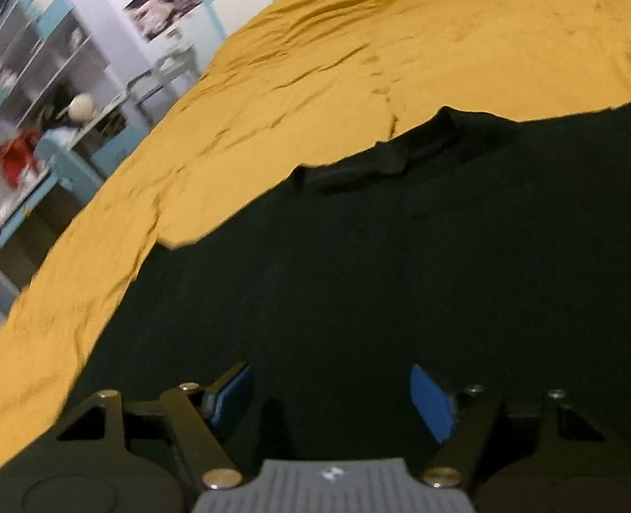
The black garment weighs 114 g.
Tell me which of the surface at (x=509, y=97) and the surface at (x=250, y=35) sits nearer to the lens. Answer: The surface at (x=509, y=97) is closer.
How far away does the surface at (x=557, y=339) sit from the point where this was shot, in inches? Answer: The depth is 5.4 in.
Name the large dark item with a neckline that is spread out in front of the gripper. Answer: A black shirt
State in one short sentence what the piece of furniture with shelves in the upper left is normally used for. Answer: It is normally used for storing and displaying belongings.
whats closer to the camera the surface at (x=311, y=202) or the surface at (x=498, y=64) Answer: Pretty sure it's the surface at (x=311, y=202).
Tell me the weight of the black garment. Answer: 114 g
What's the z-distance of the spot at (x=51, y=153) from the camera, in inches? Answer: It's roughly 41.0 in from the lens.
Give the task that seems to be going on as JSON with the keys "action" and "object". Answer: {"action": "folding or handling", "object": "garment"}
